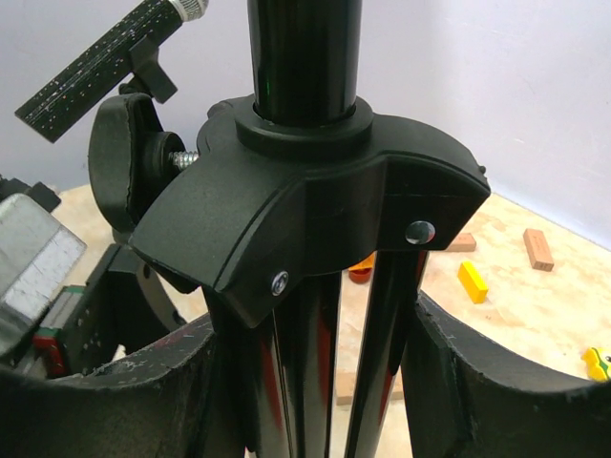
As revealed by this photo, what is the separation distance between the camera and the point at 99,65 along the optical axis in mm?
416

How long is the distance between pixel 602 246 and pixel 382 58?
513 mm

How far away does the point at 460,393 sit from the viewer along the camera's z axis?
0.213ft

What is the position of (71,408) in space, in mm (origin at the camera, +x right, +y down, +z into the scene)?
(-24, 19, 45)

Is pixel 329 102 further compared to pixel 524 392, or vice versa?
pixel 329 102

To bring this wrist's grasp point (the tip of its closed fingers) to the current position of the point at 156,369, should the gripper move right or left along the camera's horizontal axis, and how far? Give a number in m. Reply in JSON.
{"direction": "left", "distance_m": 0.036}

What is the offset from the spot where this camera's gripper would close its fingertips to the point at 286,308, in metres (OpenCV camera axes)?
(-0.013, -0.004, -0.056)

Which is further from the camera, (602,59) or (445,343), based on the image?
(602,59)

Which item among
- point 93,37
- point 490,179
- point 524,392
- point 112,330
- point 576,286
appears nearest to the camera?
point 524,392

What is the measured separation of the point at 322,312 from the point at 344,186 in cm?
3.5

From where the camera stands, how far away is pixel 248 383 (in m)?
0.097

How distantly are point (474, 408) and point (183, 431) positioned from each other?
4.5 cm

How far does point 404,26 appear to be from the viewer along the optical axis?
0.729m

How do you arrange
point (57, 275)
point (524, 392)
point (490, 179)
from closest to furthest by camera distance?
point (524, 392)
point (57, 275)
point (490, 179)

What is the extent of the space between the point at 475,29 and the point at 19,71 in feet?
2.159

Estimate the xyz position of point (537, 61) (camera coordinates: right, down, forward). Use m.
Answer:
(0.343, -0.248, 0.580)

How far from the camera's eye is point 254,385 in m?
0.098

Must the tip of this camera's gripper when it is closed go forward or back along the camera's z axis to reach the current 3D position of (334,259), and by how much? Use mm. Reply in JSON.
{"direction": "back", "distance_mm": 67}

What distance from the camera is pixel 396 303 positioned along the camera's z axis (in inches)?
4.09

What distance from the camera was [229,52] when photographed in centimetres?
75.6

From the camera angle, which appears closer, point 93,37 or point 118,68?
point 118,68

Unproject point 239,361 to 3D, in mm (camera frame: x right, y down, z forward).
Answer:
(-15, 29, 93)

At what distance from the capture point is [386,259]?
3.85 inches

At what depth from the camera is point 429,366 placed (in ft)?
0.286

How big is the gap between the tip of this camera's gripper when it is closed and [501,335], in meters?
0.378

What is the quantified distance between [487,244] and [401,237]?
1.786 feet

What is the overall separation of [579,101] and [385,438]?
53.0 centimetres
